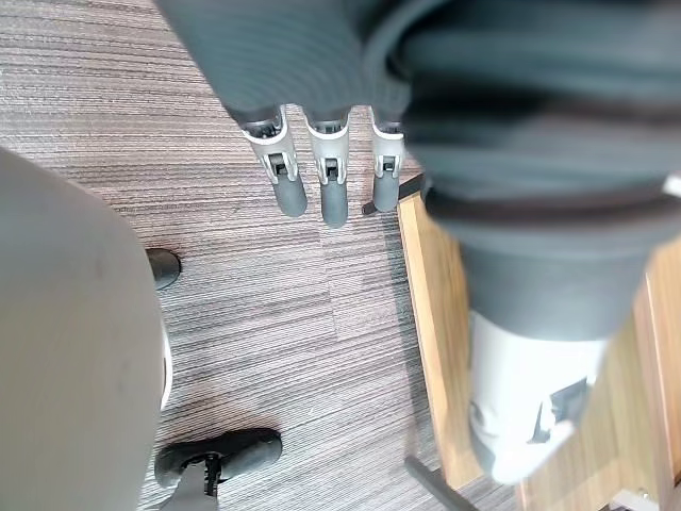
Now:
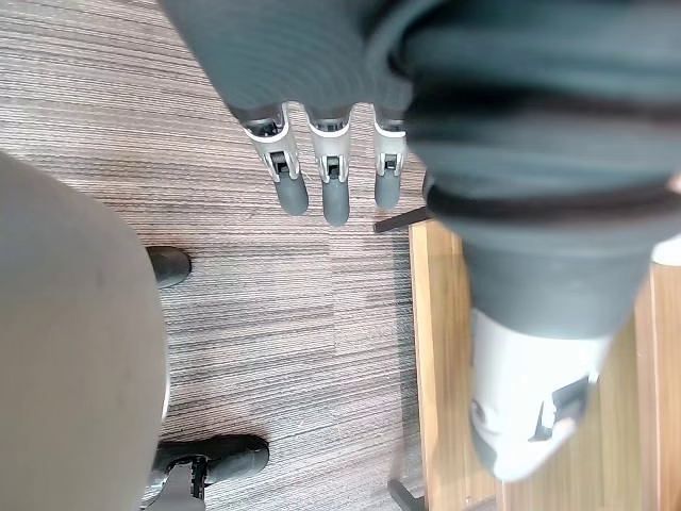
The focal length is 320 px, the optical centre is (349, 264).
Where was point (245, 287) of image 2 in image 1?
[238, 283]
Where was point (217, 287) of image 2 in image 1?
[210, 285]
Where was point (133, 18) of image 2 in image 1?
[94, 20]
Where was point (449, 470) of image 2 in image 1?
[461, 440]
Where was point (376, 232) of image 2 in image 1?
[364, 215]
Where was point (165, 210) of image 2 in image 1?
[147, 212]
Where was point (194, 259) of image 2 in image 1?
[183, 259]
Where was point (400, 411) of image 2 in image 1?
[408, 389]
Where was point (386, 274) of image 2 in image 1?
[380, 255]
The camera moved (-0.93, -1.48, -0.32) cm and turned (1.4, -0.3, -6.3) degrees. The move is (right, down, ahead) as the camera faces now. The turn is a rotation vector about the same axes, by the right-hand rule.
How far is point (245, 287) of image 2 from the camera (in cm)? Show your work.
Same point in image 1: (238, 283)
Lens distortion: small
Without the rotation = (238, 283) rotated by (-1.4, 0.3, 6.3) degrees = (238, 279)
Shift in y = 279 − 287 = -8 px, too small to triangulate
Depth by eye ≈ 53.9 cm
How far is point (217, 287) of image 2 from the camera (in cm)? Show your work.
Same point in image 1: (210, 285)
Lens distortion: small
Without the rotation = (210, 285) rotated by (-1.4, 0.3, 6.3) degrees = (210, 278)
Shift in y = 278 − 287 = -9 px, too small to triangulate
Depth by eye ≈ 52.2 cm
